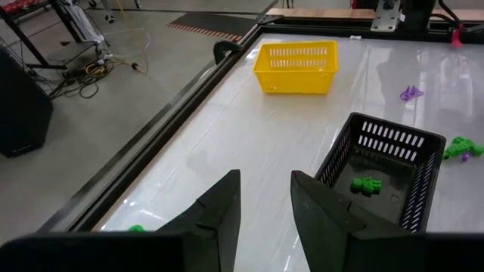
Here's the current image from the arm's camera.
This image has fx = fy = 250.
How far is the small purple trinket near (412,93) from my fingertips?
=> 43.4 centimetres.
